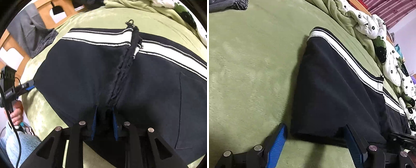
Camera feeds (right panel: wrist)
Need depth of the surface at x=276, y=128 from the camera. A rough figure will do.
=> Close to 10 cm.
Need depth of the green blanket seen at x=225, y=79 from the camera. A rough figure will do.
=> Close to 9 cm.
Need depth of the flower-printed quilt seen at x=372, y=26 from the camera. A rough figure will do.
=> Close to 63 cm.
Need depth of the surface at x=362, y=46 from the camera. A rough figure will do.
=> Close to 72 cm.
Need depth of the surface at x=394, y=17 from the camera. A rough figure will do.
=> Close to 175 cm.
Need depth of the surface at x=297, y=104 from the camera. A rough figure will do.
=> Close to 13 cm.
